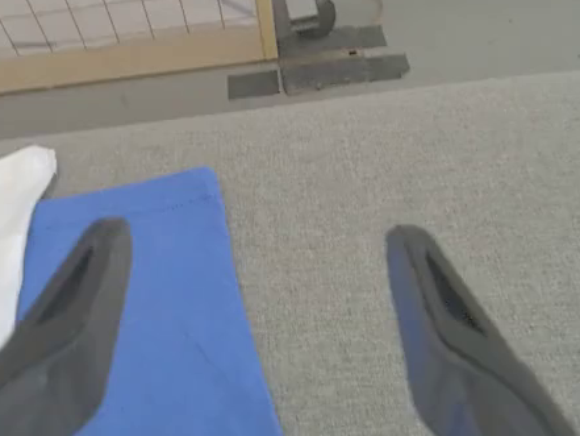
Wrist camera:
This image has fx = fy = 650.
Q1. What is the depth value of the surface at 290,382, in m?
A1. 0.260 m.

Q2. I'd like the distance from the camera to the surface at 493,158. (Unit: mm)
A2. 331 mm.

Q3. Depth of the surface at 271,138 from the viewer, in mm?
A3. 355 mm.

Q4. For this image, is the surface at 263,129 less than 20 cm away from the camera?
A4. No.

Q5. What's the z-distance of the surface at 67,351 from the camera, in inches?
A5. 3.1 in.

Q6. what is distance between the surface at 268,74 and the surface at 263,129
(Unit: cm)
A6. 56.7 cm.

